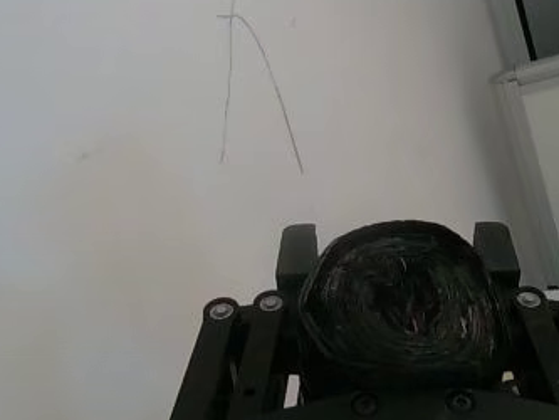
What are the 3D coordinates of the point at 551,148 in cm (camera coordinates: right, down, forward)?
(44.7, -10.0, 103.8)

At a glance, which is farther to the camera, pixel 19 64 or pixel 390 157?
pixel 390 157

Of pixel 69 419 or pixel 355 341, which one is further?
pixel 69 419

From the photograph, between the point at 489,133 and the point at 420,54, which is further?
the point at 489,133

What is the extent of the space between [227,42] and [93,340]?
0.213 meters

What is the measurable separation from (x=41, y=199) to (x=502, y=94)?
0.916 metres

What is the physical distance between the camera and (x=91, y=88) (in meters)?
0.324

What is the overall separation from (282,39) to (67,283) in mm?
268

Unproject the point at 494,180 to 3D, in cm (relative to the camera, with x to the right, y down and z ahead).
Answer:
(34.6, -4.7, 103.1)

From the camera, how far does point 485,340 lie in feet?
0.456

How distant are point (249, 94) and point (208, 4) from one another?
62 mm

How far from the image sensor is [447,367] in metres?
0.135

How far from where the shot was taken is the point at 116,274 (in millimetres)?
318

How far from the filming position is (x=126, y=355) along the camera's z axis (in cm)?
31.4

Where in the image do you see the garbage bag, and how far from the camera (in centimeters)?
(398, 318), 14.4 centimeters

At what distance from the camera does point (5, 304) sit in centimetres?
26.5

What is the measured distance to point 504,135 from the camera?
1.094 meters

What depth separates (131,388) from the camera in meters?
0.312
